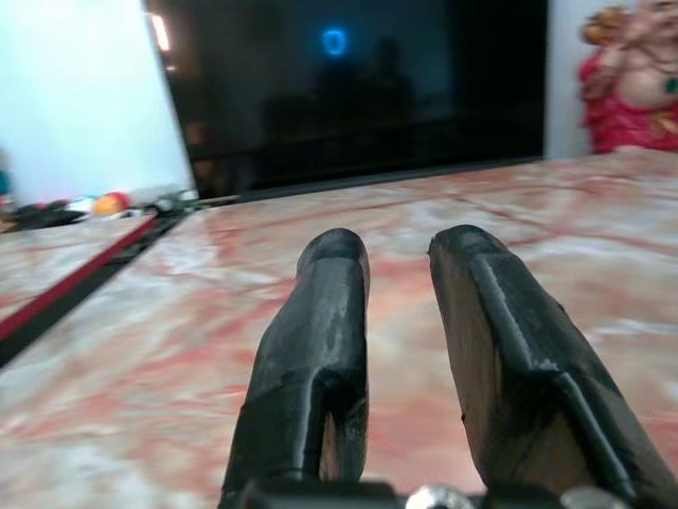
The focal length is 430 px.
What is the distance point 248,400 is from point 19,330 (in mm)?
551

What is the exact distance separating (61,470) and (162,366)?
106 mm

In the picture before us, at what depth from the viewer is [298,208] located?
827mm

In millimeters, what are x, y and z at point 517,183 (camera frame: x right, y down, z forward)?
(326, -120, 785)

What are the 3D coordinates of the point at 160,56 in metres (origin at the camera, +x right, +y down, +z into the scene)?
(-0.415, -0.447, 0.991)

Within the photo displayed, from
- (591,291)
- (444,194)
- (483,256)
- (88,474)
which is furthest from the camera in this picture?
(444,194)

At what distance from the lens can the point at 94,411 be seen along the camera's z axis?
319 millimetres

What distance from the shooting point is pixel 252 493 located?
5.3 centimetres

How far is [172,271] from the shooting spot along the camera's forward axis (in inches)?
22.77

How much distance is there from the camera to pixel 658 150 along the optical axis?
2.901ft

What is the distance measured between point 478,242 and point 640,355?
274 mm

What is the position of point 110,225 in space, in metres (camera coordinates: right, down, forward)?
(-0.491, -0.052, 0.919)

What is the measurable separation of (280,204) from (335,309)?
81.1cm

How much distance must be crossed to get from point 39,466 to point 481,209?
1.924 feet

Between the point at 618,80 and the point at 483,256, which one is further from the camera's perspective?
the point at 618,80

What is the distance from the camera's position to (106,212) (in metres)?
1.057

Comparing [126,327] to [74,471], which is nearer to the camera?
[74,471]

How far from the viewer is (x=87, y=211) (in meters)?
1.103

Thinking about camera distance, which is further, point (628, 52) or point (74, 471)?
point (628, 52)

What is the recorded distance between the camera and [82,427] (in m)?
0.304

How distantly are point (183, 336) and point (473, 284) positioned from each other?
0.383 meters

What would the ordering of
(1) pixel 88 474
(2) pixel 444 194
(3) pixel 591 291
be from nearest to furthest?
(1) pixel 88 474
(3) pixel 591 291
(2) pixel 444 194

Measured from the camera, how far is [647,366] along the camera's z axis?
273 mm
